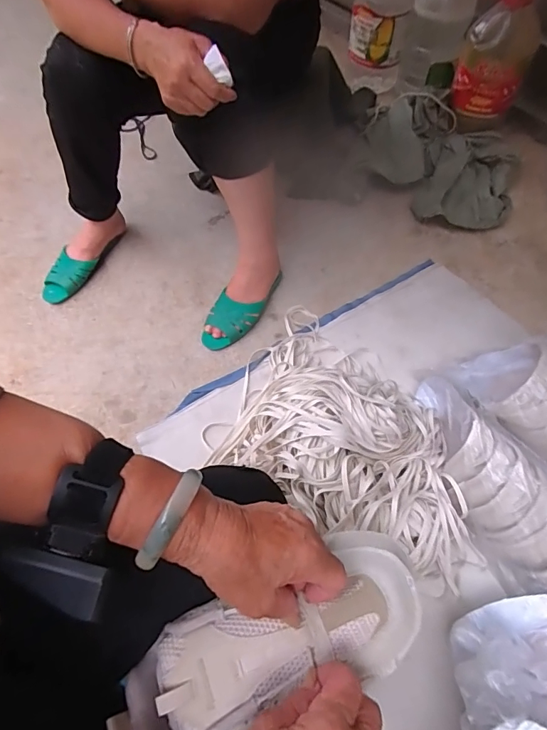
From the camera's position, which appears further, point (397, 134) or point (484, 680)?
point (397, 134)

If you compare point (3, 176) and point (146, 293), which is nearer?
point (146, 293)

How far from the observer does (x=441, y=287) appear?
92.8 centimetres

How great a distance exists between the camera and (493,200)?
3.318 ft

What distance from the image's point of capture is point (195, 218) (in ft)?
3.548

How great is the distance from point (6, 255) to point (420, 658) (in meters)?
1.216

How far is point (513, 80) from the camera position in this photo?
1004 millimetres

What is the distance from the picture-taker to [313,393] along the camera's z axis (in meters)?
0.710

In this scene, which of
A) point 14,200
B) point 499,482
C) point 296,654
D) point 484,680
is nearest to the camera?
point 296,654

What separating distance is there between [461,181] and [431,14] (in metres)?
0.476

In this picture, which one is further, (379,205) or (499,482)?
(379,205)

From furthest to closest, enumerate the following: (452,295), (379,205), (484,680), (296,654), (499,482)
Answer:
(379,205) > (452,295) > (499,482) > (484,680) > (296,654)

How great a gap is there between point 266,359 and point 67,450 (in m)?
0.613

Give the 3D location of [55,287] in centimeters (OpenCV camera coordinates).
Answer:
(-49.7, -17.7, 97.5)

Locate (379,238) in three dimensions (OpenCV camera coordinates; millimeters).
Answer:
(246, -294, 989)

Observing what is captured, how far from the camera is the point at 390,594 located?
32.2 cm

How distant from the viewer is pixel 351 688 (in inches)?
10.49

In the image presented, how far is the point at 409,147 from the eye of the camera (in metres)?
1.051

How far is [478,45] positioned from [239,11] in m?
0.668

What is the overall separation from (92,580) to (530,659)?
1.740ft

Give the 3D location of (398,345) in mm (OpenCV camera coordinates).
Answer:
(252, -40, 864)

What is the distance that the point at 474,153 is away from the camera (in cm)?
107.0

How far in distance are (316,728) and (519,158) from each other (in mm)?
1267
